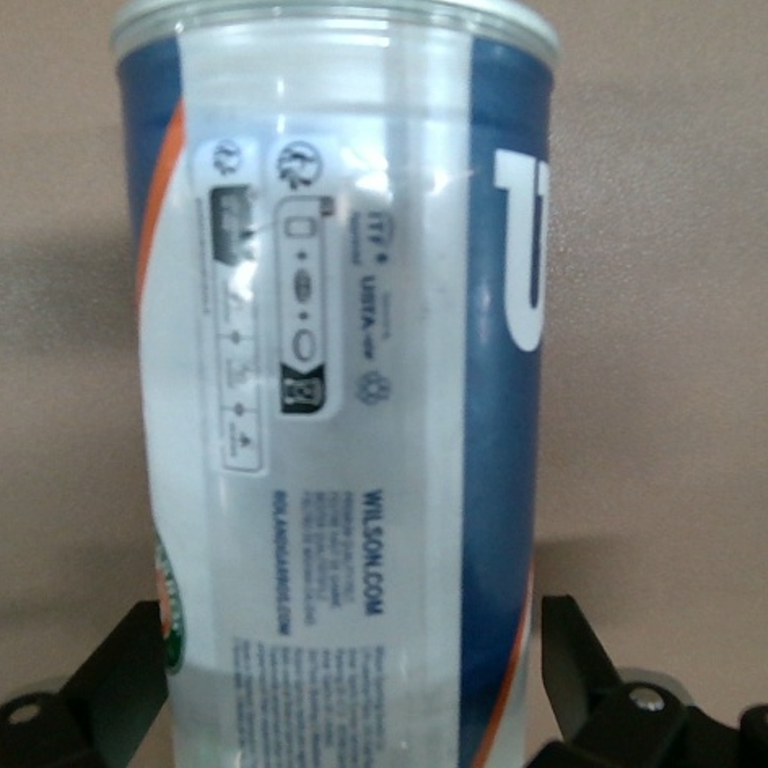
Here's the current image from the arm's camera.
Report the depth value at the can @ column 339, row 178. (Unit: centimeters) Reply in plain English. Looking through the camera, the can @ column 339, row 178 is about 9 cm away.
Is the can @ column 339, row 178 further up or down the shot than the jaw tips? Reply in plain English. The can @ column 339, row 178 is further up in the shot.
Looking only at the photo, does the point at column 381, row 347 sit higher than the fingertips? Yes.
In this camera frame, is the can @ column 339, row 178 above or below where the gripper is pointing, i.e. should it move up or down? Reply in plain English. To be aimed dead at the can @ column 339, row 178, I should move in my camera view up.
